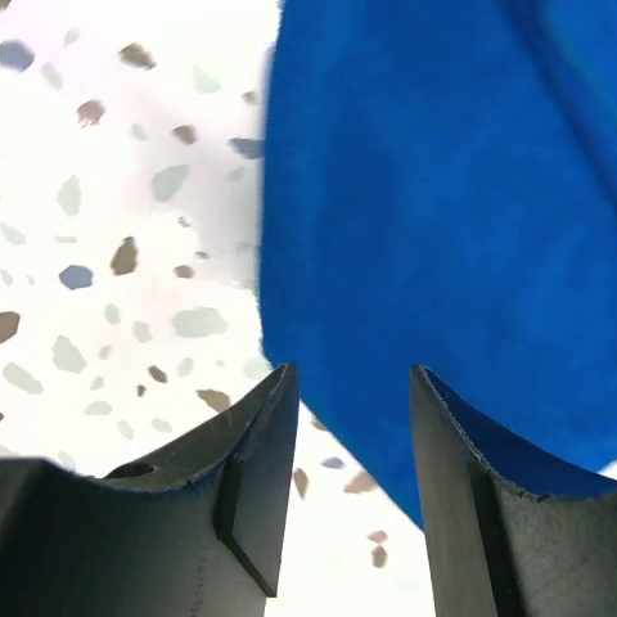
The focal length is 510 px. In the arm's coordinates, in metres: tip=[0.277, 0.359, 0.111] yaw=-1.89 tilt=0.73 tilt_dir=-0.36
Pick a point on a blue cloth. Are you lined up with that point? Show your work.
Blue cloth: pixel (510, 185)
Where the gripper would land if lowered vertically: (347, 323)
Gap right in the image ≈ 0.075 m
Gap up in the image ≈ 0.066 m
Image right, in the arm's axes = (cos(yaw), sin(yaw)) = (cos(-1.89), sin(-1.89)) = (-0.314, -0.949)
Image up, in the arm's axes = (-sin(yaw), cos(yaw)) = (0.949, -0.314)
Move = gap right · image right + gap up · image up = 0.075 · (-0.314, -0.949) + 0.066 · (0.949, -0.314) = (0.039, -0.092) m
Goal = tip + move = (0.277, 0.359) + (0.039, -0.092) = (0.316, 0.267) m
Distance to move = √(0.039² + (-0.092)²) = 0.100 m
Lined up (within 0.02 m)? 0.100 ≥ 0.02, so no
